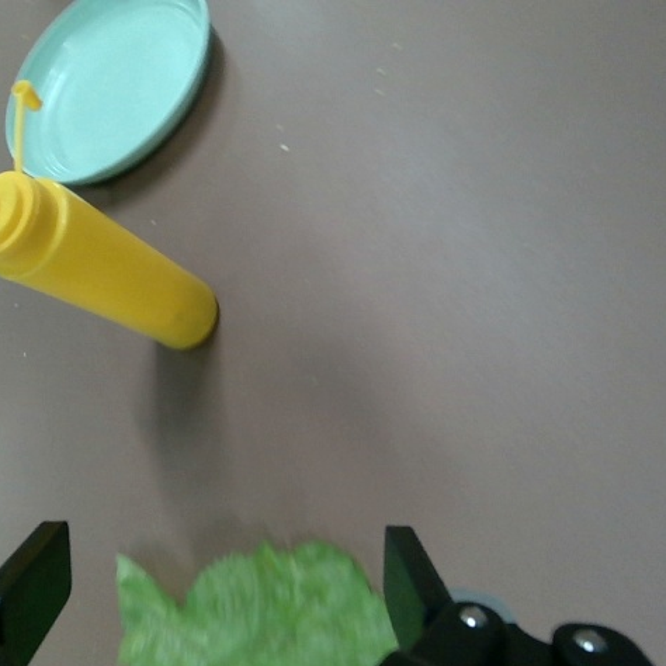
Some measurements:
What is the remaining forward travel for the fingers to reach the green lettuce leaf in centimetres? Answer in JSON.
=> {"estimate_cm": 9.3}
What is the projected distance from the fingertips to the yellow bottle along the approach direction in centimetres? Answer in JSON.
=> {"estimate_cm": 7.1}
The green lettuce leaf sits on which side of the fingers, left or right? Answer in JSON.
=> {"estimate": "right"}
